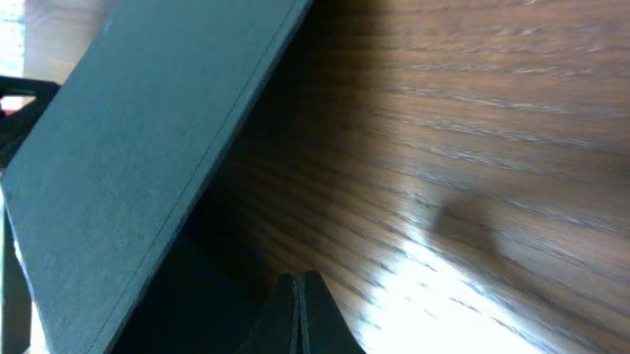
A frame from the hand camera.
> Give me the depth of the spot at pixel <559, 228>.
87 mm
> What's the distance from my viewpoint to the spot at pixel <362, 303>?
127 mm
> Is the spot at pixel <357, 51> less than 79 mm out from the lens?
nope
> Find the real distance, not the image one, between the spot at pixel <559, 228> and the spot at pixel <357, 51>.
78 mm
> Not the pixel distance, the real one: how far is the spot at pixel <367, 71> from the spot at pixel <451, 28>?
29 mm
> Seen from the camera, which is farther off, the spot at pixel <367, 71> or the spot at pixel <604, 28>?
the spot at pixel <367, 71>
> i need the depth for the spot at pixel <451, 28>
102 mm
